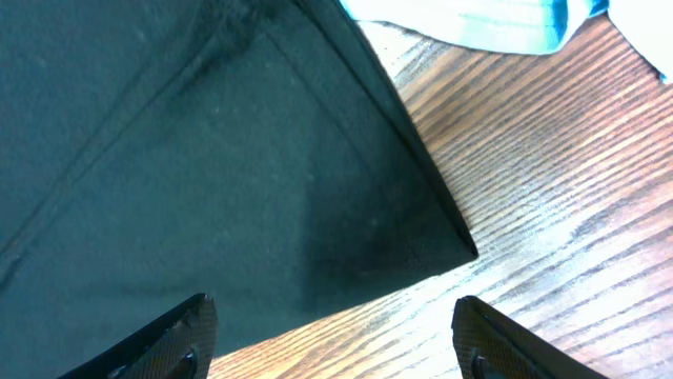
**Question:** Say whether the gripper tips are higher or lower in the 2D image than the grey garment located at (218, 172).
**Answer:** In the 2D image, the gripper tips appear lower than the grey garment located at (218, 172).

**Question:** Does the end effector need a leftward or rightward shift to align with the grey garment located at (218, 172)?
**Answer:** I'm going with left.

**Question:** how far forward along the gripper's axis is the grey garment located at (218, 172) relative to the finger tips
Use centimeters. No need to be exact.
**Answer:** 8cm.

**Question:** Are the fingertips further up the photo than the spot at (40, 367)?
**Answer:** Yes.

